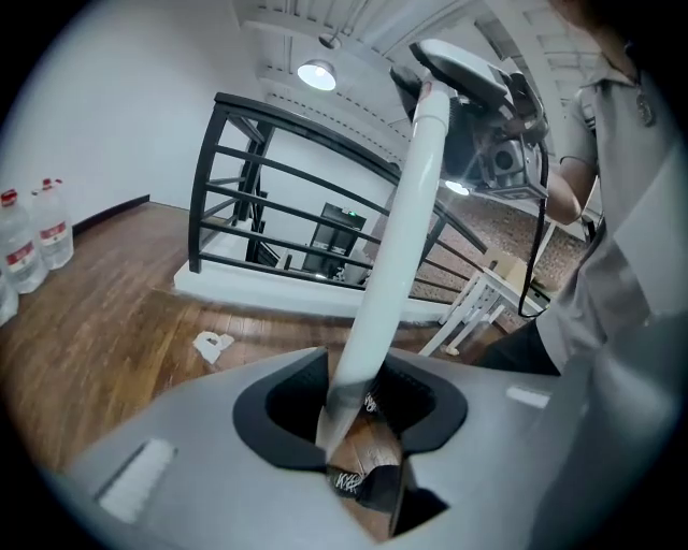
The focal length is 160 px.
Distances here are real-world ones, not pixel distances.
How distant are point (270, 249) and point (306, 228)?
65.48 inches

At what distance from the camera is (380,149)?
527.1 centimetres

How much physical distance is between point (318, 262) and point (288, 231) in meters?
2.055

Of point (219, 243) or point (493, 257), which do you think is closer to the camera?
point (493, 257)

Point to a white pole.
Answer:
(400, 232)

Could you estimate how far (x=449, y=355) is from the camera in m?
1.208

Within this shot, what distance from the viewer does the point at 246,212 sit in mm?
1539

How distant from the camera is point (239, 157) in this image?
0.539 metres

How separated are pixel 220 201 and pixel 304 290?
375.7 centimetres

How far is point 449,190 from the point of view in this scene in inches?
161.55

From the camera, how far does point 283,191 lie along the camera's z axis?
16.650 ft

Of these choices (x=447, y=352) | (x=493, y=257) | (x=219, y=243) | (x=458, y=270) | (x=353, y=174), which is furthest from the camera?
(x=353, y=174)

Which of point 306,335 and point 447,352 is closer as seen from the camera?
point 306,335

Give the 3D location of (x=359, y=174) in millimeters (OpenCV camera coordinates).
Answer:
(542, -3666, 5620)

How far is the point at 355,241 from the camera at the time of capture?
730.2 centimetres

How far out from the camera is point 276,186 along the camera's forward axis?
4.899 meters

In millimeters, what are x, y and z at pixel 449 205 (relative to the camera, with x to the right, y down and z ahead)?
(3040, -1898, 4056)

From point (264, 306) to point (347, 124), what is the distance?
6121 millimetres
